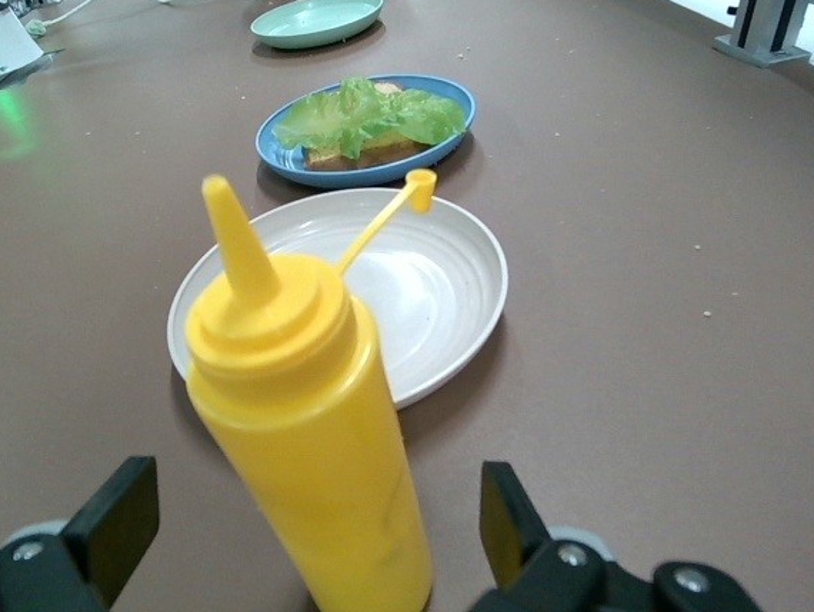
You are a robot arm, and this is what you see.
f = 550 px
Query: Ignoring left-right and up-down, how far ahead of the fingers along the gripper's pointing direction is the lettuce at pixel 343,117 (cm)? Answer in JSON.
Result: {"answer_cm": 33.4}
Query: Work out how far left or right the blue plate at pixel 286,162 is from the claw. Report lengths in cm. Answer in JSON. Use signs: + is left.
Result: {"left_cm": 5.0}
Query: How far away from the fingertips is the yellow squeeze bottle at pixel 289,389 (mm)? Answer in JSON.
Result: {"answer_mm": 61}
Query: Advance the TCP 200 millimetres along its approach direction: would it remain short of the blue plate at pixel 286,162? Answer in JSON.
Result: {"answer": true}
